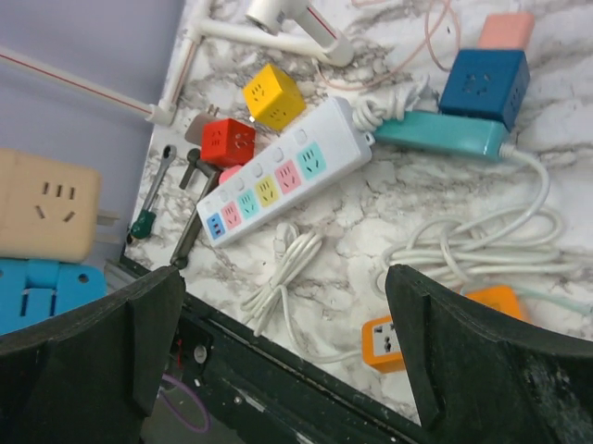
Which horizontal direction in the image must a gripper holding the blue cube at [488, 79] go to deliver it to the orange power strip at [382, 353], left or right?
left
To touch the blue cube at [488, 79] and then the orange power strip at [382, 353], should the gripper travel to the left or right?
left
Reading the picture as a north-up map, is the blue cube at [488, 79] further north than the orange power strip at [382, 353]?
yes
